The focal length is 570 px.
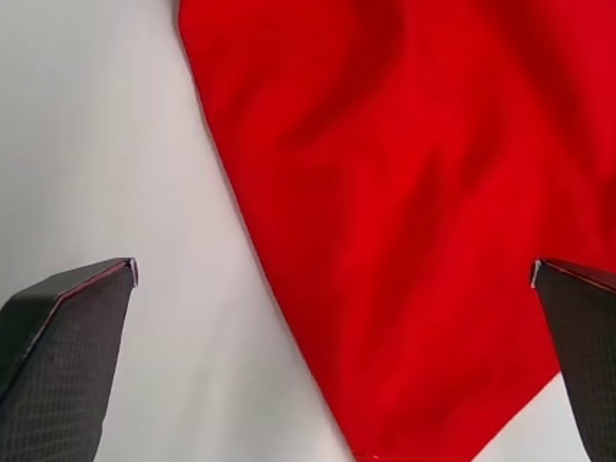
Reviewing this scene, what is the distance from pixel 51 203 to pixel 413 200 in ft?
0.340

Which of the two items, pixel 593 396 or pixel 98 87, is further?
pixel 98 87

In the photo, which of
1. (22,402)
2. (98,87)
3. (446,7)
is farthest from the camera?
(446,7)

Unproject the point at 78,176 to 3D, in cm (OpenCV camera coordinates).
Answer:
(-6.0, -1.4, 14.5)

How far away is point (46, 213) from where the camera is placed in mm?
140

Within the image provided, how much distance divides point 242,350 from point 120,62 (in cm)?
8.8

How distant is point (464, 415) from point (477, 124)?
101 millimetres

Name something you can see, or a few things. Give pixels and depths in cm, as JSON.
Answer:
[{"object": "red cloth", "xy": [451, 161], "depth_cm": 18.8}]

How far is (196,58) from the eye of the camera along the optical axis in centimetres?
16.6

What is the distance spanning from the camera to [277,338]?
149mm

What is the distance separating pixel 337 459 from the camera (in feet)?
0.473

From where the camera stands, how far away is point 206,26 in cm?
17.1

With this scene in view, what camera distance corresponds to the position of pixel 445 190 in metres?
0.182

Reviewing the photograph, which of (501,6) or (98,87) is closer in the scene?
(98,87)

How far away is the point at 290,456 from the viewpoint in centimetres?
14.1

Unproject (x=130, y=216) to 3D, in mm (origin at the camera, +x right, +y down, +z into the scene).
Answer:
(-46, -4, 147)

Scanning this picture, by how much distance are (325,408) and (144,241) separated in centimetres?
6.4

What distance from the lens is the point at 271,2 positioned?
0.185 meters
